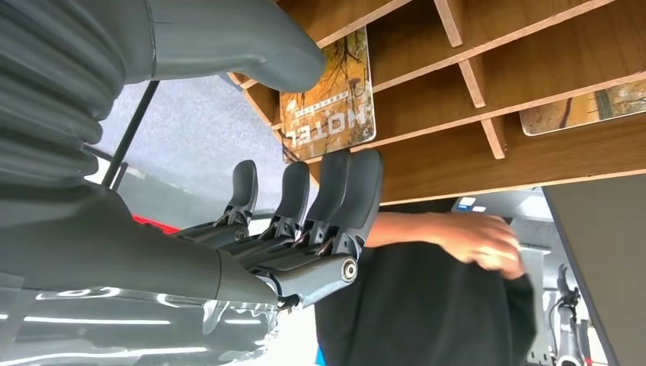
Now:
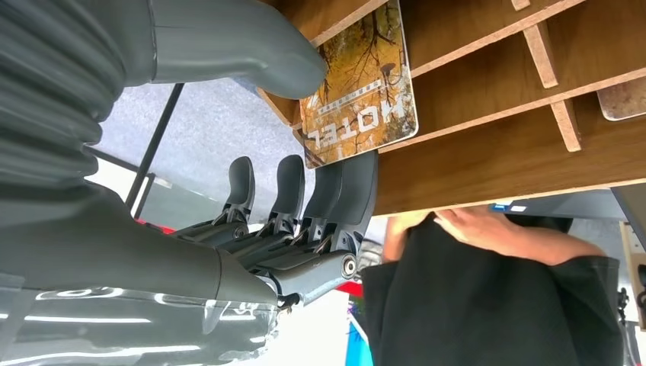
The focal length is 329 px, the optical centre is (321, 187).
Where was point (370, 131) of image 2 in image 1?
[338, 134]
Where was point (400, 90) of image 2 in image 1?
[363, 101]
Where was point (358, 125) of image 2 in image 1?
[328, 128]
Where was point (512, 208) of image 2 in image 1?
[473, 208]
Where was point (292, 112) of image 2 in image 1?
[274, 113]
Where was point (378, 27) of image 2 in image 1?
[348, 47]
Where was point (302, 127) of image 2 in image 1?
[281, 127]
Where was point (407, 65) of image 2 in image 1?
[369, 81]
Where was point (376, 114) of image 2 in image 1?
[343, 120]
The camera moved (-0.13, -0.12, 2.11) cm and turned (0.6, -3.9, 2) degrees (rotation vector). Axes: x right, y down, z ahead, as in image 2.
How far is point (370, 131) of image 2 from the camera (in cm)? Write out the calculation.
Same point in image 1: (338, 134)
Lens distortion: small
Without the rotation = (338, 134) rotated by (-0.6, 3.9, -2) degrees = (359, 136)
Shift in x = 359 − 370 = -11 px
Pixels from centre = 359 − 321 = 38 px
Depth = (focal length × move right − pixels from centre × move ahead) ÷ shift = (329 × (-0.13) − 38 × 2.11) ÷ (-11) = (-42.77 − 80.18) ÷ (-11) = -122.95 ÷ (-11) = 11.2 cm
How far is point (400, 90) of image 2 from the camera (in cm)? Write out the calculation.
Same point in image 1: (363, 101)
Lens distortion: small
Without the rotation = (363, 101) rotated by (-0.6, 3.9, -2) degrees = (383, 102)
Shift in x = 383 − 400 = -17 px
Pixels from centre = 383 − 321 = 62 px
Depth = (focal length × move right − pixels from centre × move ahead) ÷ shift = (329 × (-0.13) − 62 × 2.11) ÷ (-17) = (-42.77 − 130.82) ÷ (-17) = -173.59 ÷ (-17) = 10.2 cm
